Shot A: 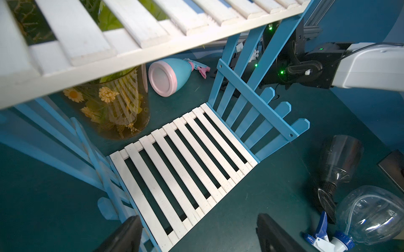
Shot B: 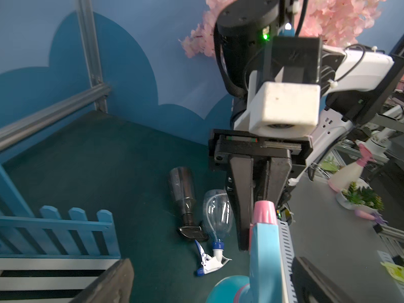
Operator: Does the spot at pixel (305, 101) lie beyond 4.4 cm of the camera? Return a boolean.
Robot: true
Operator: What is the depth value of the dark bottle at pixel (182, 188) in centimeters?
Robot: 45.5 cm
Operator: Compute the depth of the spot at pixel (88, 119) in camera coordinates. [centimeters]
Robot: 66.1 cm
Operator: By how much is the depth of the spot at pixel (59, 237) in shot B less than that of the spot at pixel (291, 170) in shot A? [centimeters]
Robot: 8.2 cm
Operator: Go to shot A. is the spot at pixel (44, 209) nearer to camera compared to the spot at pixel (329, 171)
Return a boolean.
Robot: true
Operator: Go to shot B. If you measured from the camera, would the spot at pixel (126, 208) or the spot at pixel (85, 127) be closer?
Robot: the spot at pixel (126, 208)
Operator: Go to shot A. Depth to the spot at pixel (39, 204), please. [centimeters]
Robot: 24.4 cm
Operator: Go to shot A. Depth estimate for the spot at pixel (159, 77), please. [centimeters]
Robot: 36.3 cm
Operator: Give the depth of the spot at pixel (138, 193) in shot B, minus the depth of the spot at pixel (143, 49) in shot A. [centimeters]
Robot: 40.4 cm
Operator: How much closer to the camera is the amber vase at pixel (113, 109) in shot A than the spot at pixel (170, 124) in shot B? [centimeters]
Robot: 50.8 cm
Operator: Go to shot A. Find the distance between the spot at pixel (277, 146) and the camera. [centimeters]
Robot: 28.2 cm
